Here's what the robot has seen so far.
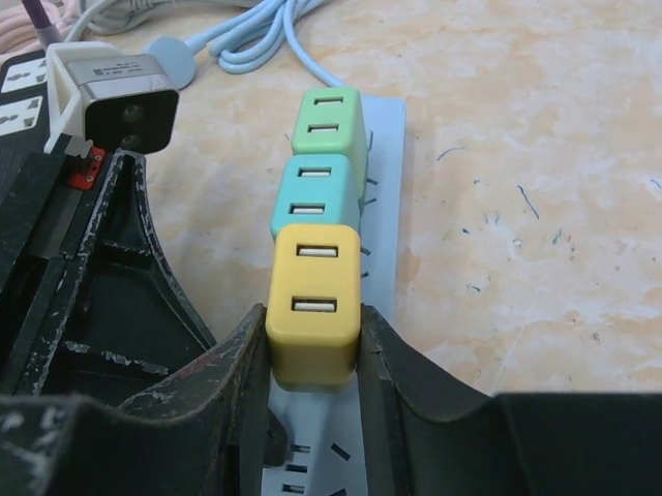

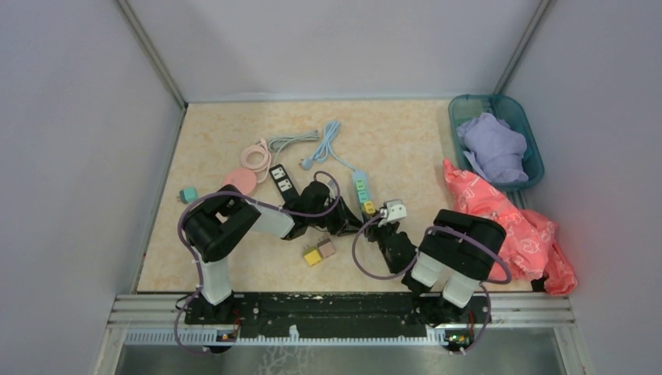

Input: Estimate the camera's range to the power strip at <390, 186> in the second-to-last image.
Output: Approximately 8.7 in
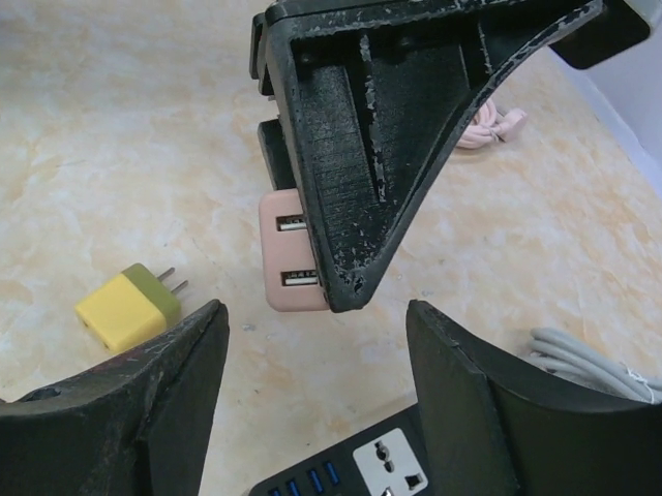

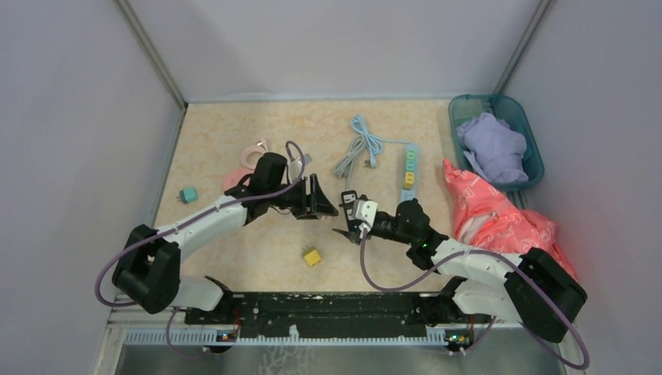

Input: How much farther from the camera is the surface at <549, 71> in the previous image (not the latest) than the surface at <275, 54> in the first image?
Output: 12.0 in
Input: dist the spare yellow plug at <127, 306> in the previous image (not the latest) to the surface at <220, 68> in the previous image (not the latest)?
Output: Approximately 10.9 in
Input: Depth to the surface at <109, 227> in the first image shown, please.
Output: Approximately 6.0 in
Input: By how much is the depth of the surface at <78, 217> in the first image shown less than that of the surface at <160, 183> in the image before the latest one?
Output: 7.6 in
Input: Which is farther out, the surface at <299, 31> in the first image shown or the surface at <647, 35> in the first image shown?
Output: The surface at <299, 31> in the first image shown
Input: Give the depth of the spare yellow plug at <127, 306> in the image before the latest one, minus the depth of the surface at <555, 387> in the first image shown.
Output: 2.9 in
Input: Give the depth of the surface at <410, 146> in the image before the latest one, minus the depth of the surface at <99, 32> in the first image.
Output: -10.7 in
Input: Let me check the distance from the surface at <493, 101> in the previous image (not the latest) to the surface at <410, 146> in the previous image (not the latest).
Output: Approximately 19.0 in
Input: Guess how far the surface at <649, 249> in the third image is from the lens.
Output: Approximately 19.0 in
